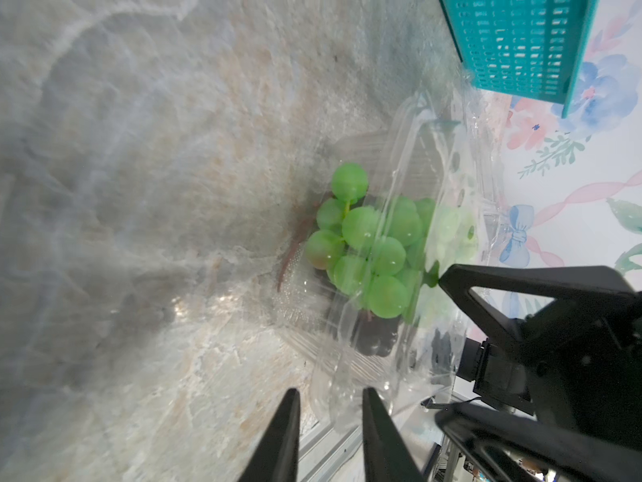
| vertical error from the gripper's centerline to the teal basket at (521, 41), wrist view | 13.1 cm up |
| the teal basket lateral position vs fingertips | 16.2 cm right |
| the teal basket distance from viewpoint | 23.1 cm |
